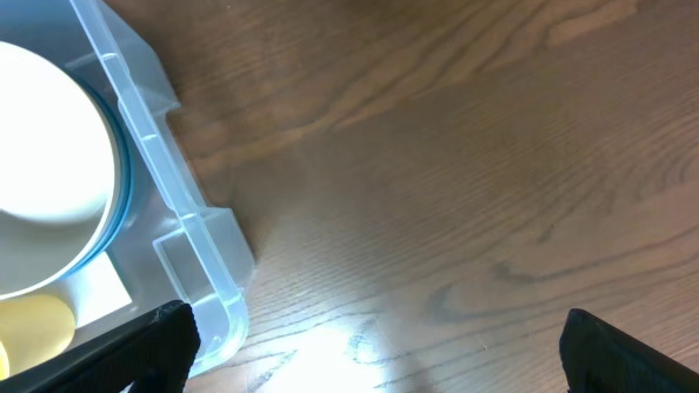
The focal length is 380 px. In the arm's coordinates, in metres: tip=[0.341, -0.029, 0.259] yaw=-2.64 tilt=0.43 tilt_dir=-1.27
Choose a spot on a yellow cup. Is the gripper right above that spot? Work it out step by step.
Yellow cup: pixel (38, 321)
Where the gripper would land: (348, 230)
Gap right in the image: about -0.243 m
Gap up in the image: about -0.069 m
Image right, in the arm's axes = (cos(yaw), sin(yaw)) = (cos(-2.64), sin(-2.64)) = (-0.877, -0.481)
Image up, in the arm's axes = (-sin(yaw), cos(yaw)) = (0.481, -0.877)
Move = gap right * image right + gap up * image up = -0.243 * (-0.877, -0.481) + (-0.069) * (0.481, -0.877) = (0.180, 0.177) m
New position = tip + move = (0.341, -0.029) + (0.180, 0.177) = (0.521, 0.148) m
Distance to move = sqrt(0.180^2 + 0.177^2) = 0.252 m
Lined up (within 0.02 m)? 0.252 >= 0.02, so no
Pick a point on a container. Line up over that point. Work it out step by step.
Container: pixel (179, 253)
Where the gripper would land: (348, 230)
Gap right in the image: about -0.152 m
Gap up in the image: about -0.022 m
Image right, in the arm's axes = (cos(yaw), sin(yaw)) = (cos(-2.64), sin(-2.64)) = (-0.877, -0.481)
Image up, in the arm's axes = (-sin(yaw), cos(yaw)) = (0.481, -0.877)
Move = gap right * image right + gap up * image up = -0.152 * (-0.877, -0.481) + (-0.022) * (0.481, -0.877) = (0.123, 0.092) m
New position = tip + move = (0.341, -0.029) + (0.123, 0.092) = (0.464, 0.063) m
Distance to move = sqrt(0.123^2 + 0.092^2) = 0.154 m
Lined up to begin with (within 0.02 m)? 0.154 >= 0.02, so no
